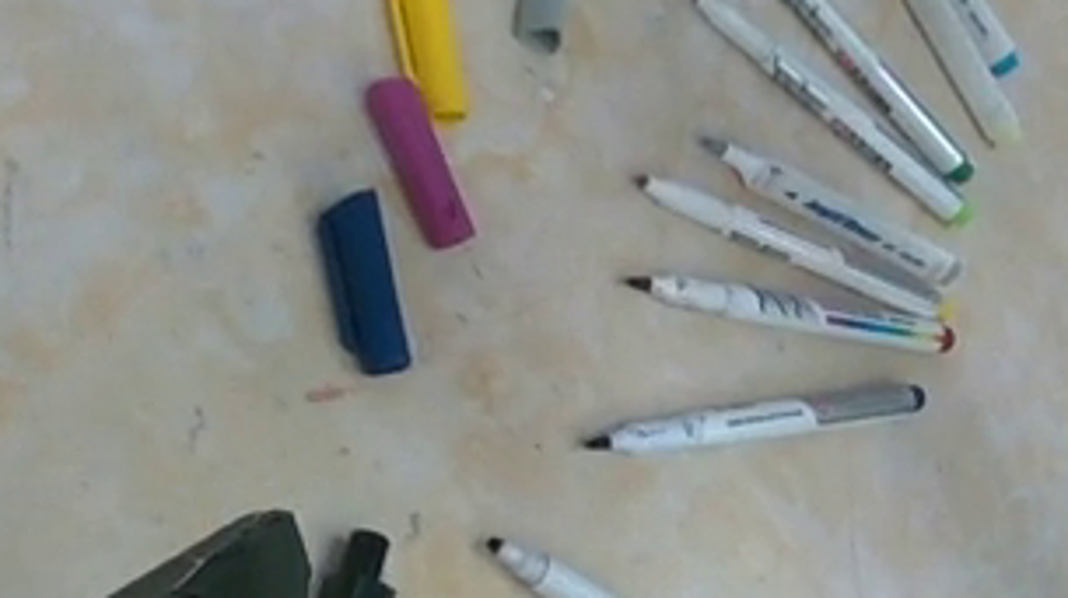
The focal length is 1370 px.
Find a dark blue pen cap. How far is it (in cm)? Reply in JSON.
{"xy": [358, 260], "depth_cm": 30.5}
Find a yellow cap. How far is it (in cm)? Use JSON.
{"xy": [418, 5], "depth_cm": 33.6}
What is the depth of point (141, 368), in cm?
27.5
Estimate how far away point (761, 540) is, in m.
0.38
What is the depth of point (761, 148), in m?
0.42
